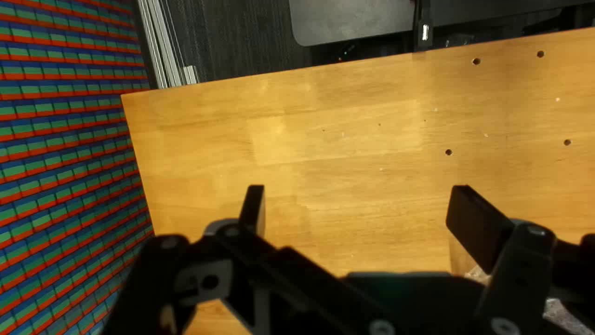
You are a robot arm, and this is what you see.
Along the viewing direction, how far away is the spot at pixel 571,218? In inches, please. Depth: 19.8 inches.
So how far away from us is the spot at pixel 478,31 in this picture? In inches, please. Its depth is about 19.3 inches.
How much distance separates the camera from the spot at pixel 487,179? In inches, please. Somewhere near 20.1 inches.
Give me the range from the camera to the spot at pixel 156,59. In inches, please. It's roughly 48.6 inches from the lens.
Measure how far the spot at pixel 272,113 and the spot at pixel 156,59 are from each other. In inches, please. approx 34.9 inches
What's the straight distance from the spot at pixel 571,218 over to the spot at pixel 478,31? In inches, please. Best guess: 12.1 inches.
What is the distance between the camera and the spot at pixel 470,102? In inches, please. It's roughly 19.4 inches from the lens.
